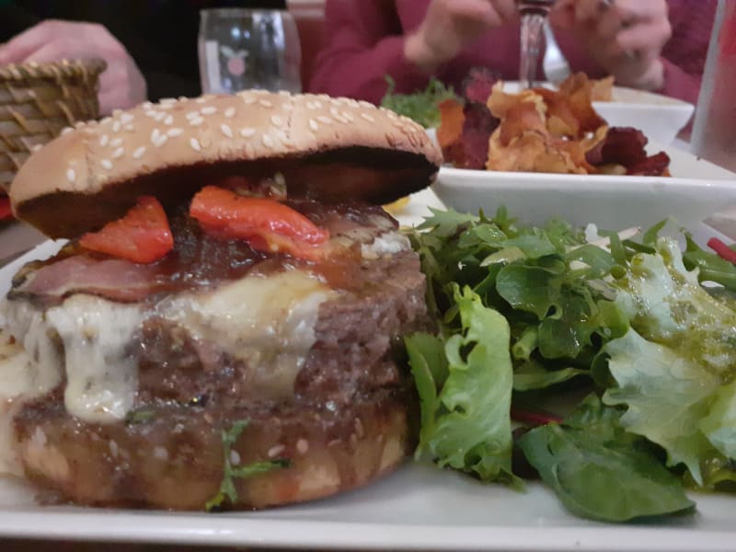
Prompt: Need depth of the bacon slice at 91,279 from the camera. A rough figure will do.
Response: Around 23 centimeters.

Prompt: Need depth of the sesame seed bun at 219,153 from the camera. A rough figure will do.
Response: Around 24 centimeters.

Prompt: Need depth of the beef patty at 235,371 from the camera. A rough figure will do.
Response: Around 22 centimeters.

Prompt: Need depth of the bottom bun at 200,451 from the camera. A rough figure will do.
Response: Around 22 centimeters.

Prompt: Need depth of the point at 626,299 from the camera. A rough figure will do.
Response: Around 25 centimeters.

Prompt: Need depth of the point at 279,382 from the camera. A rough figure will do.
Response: Around 23 centimeters.

